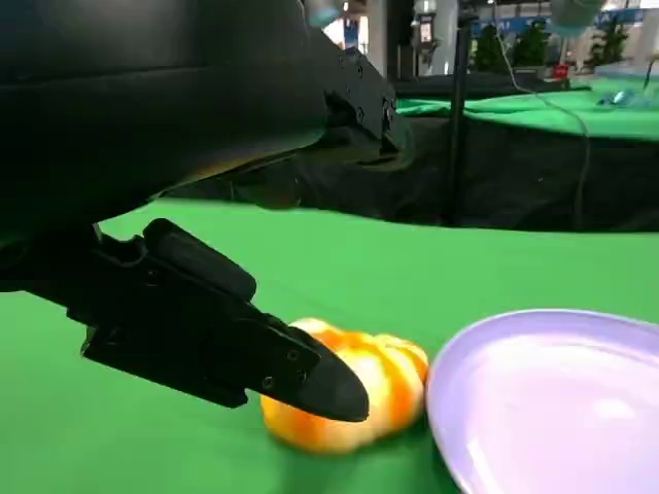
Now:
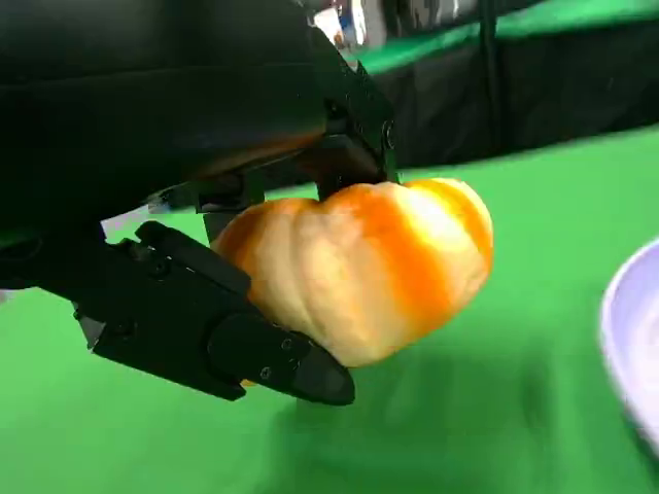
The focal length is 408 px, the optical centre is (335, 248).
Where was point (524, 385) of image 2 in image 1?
hidden
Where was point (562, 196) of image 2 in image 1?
[463, 270]
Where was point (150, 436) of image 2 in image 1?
[137, 383]
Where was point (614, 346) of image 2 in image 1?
[436, 375]
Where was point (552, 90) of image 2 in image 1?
[496, 171]
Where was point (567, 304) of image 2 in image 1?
[434, 347]
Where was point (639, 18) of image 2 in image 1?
[570, 134]
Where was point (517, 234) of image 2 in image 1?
[423, 292]
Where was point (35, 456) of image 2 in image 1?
[43, 383]
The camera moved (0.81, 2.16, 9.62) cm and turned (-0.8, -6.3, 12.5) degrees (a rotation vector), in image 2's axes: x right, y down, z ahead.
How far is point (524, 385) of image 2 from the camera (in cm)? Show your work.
Match in image 1: hidden, so can't triangulate
Estimated depth ≈ 15.7 cm
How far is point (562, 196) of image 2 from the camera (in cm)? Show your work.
Match in image 1: (463, 270)
Lens distortion: small
Corrected for the turn = (463, 270) rotated by (0.8, 6.3, -12.5) degrees = (515, 231)
Parallax in x = 515 - 562 = -47 px
Pixels from centre = 515 - 335 = 180 px
Depth = (focal length * move right - pixels from centre * move ahead) / parallax = (408 * 0.81 - 180 * 9.62) / (-47) = (330.48 - 1731.6) / (-47) = -1401.12 / (-47) = 29.8 cm
